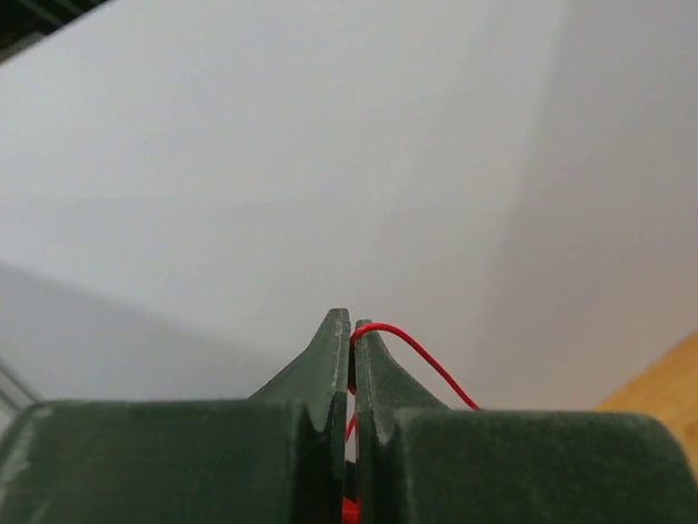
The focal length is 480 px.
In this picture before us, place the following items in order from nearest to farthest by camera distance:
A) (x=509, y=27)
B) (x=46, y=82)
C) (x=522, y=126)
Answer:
(x=46, y=82)
(x=509, y=27)
(x=522, y=126)

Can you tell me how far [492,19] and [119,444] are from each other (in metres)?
0.735

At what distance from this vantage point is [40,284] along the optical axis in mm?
601

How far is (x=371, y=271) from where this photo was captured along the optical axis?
0.704 meters

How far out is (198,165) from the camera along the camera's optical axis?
610 millimetres

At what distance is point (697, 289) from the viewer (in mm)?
861

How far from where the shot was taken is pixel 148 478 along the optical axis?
31 millimetres

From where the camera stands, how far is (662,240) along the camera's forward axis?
81.3 centimetres

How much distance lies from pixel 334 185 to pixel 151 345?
13.12 inches

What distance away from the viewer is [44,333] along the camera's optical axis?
2.024ft

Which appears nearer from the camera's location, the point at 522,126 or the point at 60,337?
the point at 60,337

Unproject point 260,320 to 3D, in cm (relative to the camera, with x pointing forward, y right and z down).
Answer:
(68.3, -12.7, 8.3)

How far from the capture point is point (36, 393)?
633mm

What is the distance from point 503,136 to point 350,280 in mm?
307

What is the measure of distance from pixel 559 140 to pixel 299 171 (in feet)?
1.309

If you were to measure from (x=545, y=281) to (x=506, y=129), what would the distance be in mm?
258

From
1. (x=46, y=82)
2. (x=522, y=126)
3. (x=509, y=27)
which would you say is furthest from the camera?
(x=522, y=126)

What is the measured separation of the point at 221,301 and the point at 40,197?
252 mm

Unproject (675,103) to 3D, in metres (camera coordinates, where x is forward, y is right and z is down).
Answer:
(0.749, 0.522, -0.253)

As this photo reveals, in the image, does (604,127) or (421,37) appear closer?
(421,37)

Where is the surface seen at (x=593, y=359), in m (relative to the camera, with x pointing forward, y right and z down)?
(0.845, 0.440, 0.176)

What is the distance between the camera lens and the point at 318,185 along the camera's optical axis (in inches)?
25.71
